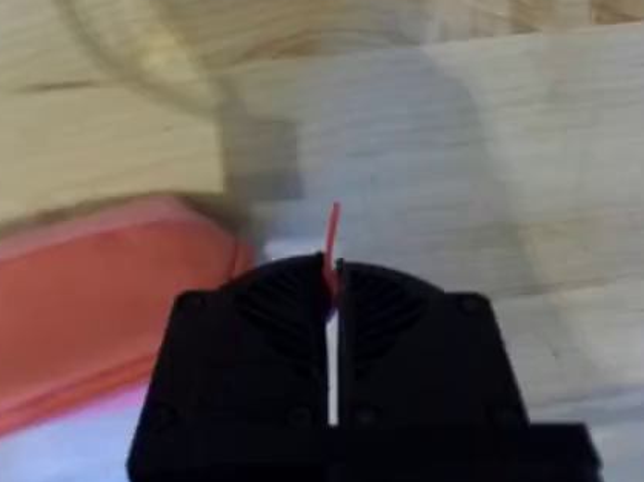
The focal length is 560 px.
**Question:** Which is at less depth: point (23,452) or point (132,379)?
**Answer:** Point (132,379) is nearer the lens.

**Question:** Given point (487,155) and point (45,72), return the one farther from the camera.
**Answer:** Point (487,155) is further away.

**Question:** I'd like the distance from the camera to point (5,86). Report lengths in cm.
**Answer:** About 21.9 cm.

